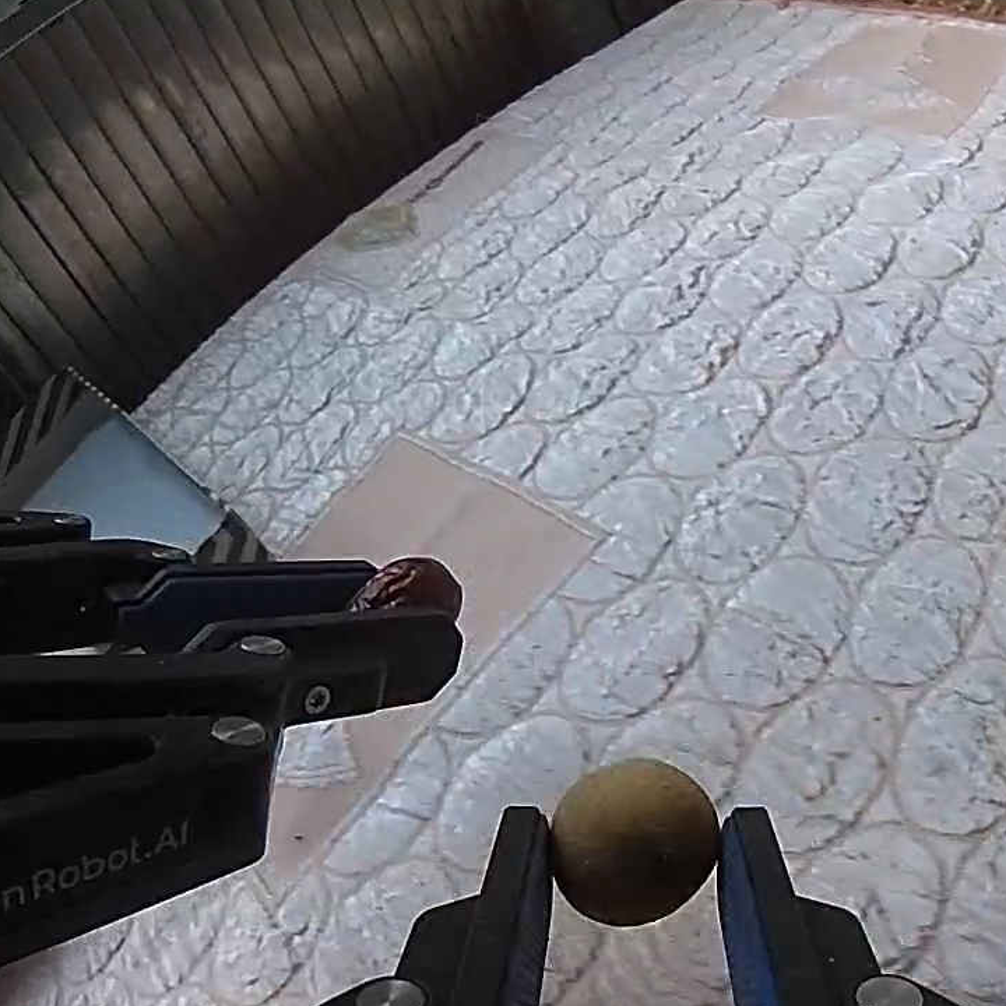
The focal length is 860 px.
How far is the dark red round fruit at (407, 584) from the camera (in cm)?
17.8
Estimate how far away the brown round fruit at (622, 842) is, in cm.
11.8
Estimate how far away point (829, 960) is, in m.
0.086
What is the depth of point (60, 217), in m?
0.389
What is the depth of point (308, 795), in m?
0.219
